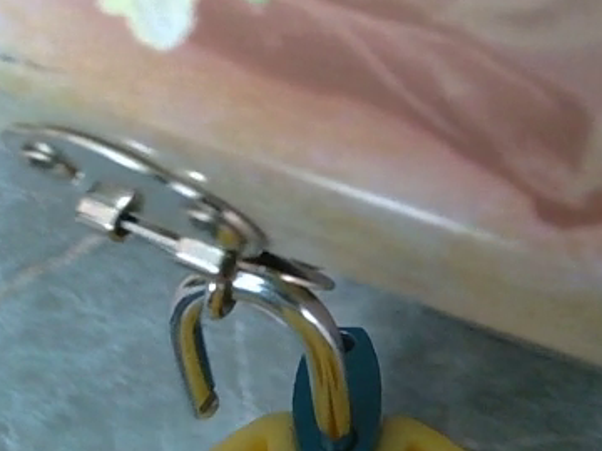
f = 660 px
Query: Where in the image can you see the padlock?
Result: x=336, y=393
